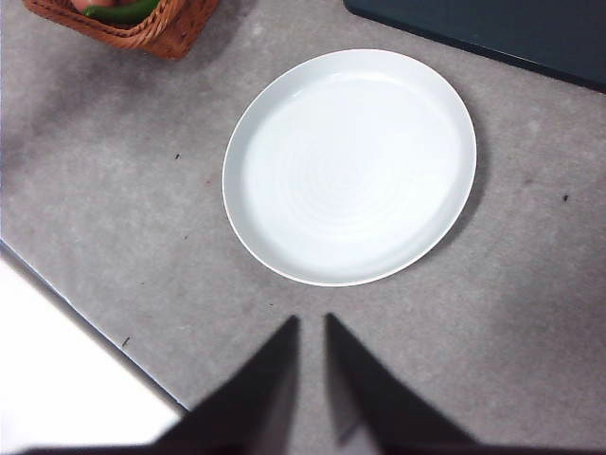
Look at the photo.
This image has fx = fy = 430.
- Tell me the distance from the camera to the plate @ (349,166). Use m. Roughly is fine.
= 0.32
